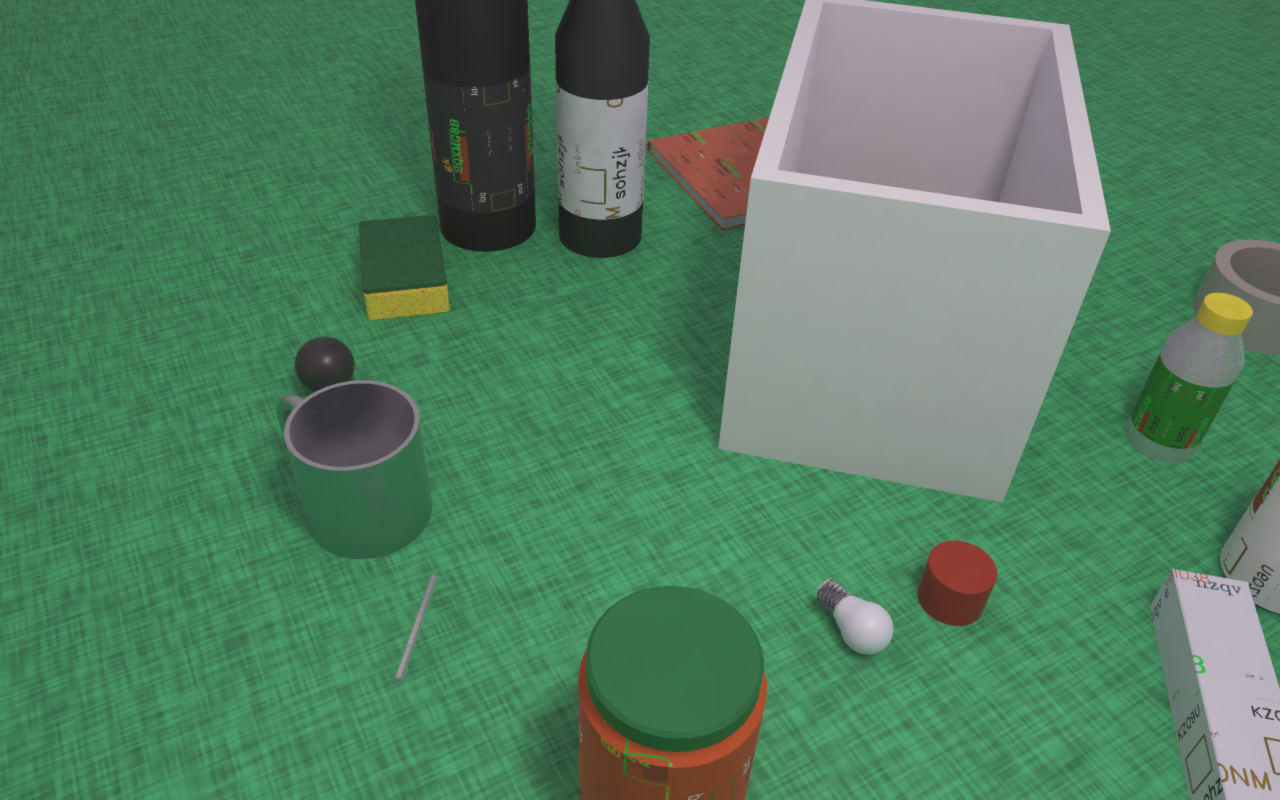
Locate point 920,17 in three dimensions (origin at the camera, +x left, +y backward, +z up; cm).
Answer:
(-21.6, -79.4, 29.5)

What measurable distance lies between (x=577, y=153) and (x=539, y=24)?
0.527 metres

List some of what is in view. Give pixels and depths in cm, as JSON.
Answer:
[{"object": "jar", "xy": [669, 699], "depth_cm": 44.7}, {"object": "cylinder", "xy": [956, 583], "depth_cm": 61.6}]

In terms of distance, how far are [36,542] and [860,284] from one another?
1.785 ft

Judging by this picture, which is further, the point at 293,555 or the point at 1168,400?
the point at 1168,400

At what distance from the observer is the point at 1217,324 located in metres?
0.680

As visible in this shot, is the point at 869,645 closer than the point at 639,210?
Yes

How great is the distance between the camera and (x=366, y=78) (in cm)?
117.0

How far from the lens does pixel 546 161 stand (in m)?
1.043

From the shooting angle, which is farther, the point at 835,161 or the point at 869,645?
the point at 835,161

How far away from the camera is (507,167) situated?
0.872m

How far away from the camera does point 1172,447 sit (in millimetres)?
737

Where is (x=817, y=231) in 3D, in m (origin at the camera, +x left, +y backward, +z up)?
(-0.105, -0.608, 0.100)

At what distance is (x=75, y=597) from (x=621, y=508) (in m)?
0.341

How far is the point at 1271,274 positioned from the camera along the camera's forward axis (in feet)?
2.929

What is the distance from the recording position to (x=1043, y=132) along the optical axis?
0.736 meters

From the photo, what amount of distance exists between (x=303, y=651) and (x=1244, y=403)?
71.0cm

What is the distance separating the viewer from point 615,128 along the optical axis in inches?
32.93
